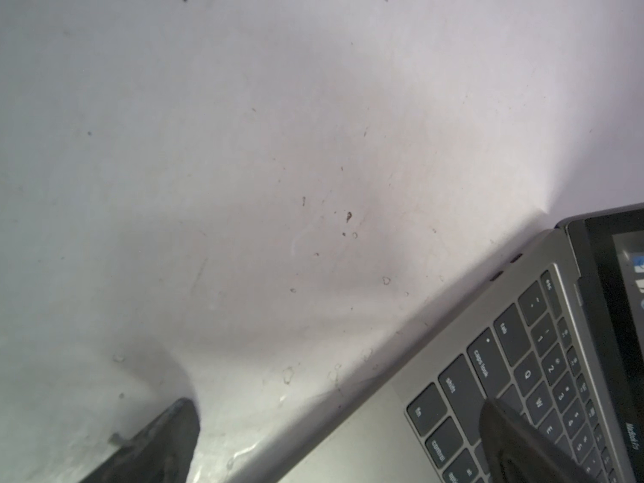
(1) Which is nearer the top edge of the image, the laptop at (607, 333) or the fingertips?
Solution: the laptop at (607, 333)
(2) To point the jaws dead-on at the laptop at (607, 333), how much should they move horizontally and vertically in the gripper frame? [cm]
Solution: right 14.9 cm / down 2.3 cm
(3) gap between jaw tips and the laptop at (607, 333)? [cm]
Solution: 16.3 cm
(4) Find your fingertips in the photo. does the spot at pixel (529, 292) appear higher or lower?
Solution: higher
